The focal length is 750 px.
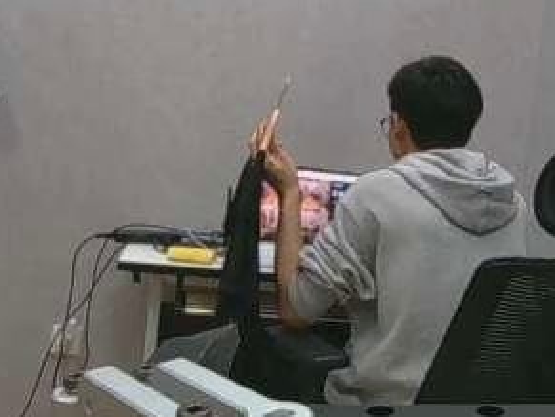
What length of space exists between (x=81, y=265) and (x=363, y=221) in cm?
126.5

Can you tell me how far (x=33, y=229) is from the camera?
2352 millimetres

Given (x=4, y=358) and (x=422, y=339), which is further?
(x=4, y=358)

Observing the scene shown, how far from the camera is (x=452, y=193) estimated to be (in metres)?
1.327

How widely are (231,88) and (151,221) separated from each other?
481 mm

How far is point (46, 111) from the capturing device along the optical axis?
7.605 feet

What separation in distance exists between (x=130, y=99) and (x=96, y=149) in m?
0.181

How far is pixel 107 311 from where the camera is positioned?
2.388 m

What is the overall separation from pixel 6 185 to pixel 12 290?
0.315 m

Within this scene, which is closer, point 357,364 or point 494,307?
point 494,307

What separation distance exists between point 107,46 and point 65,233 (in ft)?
1.896

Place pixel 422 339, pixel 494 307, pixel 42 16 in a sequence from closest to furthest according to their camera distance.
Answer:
pixel 494 307
pixel 422 339
pixel 42 16

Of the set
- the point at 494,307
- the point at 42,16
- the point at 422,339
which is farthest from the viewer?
the point at 42,16

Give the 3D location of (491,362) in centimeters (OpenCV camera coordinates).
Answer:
(30.8, 22.3, 105.5)

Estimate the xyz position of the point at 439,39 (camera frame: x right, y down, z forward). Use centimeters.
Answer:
(53.6, -56.2, 239.8)

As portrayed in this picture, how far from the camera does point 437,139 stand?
1441 millimetres

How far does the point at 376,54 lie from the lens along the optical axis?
239.0 cm

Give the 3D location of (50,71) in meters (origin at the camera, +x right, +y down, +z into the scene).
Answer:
(-0.665, -0.411, 2.306)

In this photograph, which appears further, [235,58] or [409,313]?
[235,58]

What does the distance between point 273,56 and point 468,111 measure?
1043 mm

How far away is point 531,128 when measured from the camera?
8.049ft

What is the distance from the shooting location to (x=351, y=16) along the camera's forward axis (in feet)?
7.771

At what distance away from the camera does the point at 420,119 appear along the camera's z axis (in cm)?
143.3
